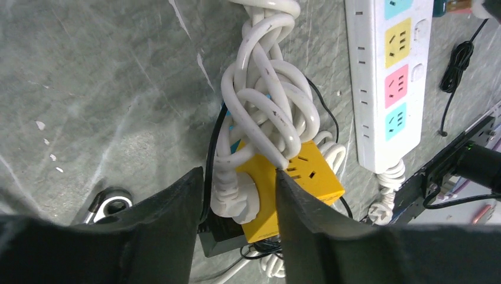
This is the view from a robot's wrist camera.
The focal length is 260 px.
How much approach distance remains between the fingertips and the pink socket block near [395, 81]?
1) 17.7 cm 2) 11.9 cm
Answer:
2
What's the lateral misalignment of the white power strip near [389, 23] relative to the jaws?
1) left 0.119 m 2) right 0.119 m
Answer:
2
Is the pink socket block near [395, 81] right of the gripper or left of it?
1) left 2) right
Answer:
2
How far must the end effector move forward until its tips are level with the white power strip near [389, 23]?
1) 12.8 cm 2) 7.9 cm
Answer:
1
